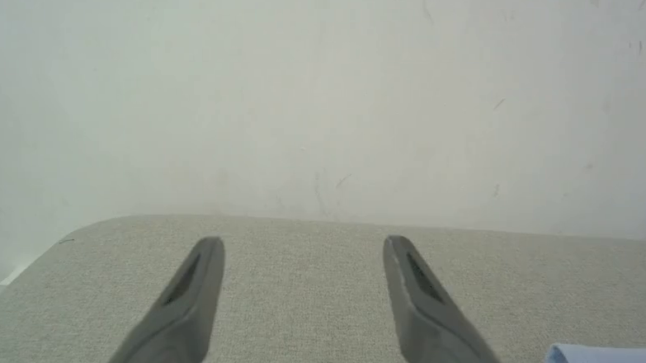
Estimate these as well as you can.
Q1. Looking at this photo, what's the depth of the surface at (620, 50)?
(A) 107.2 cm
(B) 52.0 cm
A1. (B)

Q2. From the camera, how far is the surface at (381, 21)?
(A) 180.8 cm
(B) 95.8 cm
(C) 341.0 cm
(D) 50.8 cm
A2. (D)

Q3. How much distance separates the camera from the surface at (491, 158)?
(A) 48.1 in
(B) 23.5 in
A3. (B)

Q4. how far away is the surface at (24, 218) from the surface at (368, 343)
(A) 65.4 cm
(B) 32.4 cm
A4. (A)

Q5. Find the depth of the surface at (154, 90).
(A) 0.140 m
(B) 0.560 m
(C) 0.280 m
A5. (B)

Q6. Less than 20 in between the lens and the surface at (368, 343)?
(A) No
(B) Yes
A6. (B)

